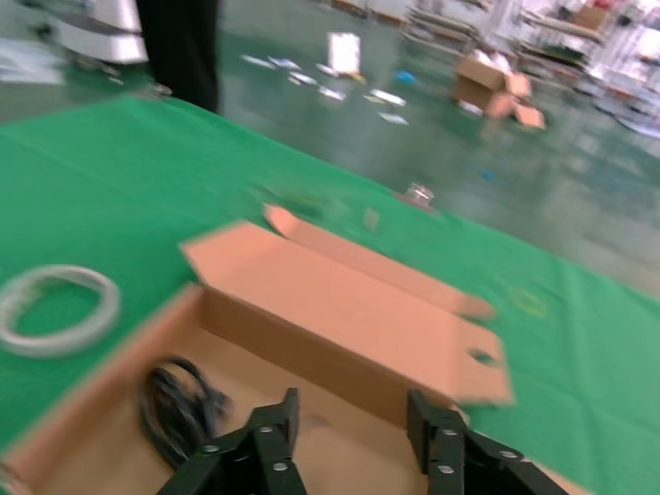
(1) By how much does the camera's distance to the surface at (389,208) exceed its distance to the surface at (224,352), in centimeters? Return JSON.
Solution: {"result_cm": 27}
(2) The surface at (501,78) is how far from the camera, in centimeters? Return JSON.
Solution: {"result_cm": 362}
(3) What distance is the bare box floor at (339,443) from the camera at, in centimeters? Return JSON.
Solution: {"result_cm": 32}
(4) Less than 500 cm between the lens and the surface at (142,83)? Return JSON.
Solution: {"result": true}
(5) Depth reading at the surface at (352,222), in centimeters? Return JSON.
Solution: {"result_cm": 58}
(6) From the camera's point of view, which is nearer: the surface at (133,169) or the surface at (408,30)? Return JSON.
Solution: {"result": "surface at (133,169)"}
(7) How far apart, point to point, are the surface at (352,222) and the bare box floor at (339,443), in centimeters? Return JSON.
Solution: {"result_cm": 33}
